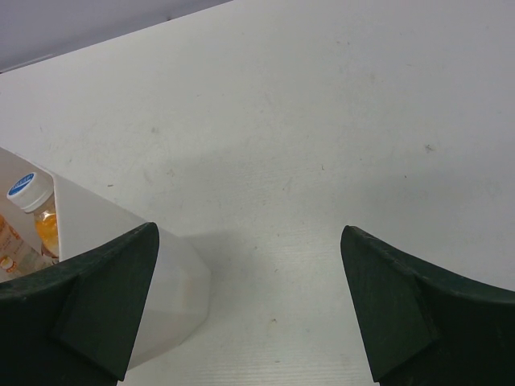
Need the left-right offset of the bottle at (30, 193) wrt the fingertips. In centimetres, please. left: 18.0 centimetres
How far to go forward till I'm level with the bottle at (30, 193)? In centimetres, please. 8.2 centimetres
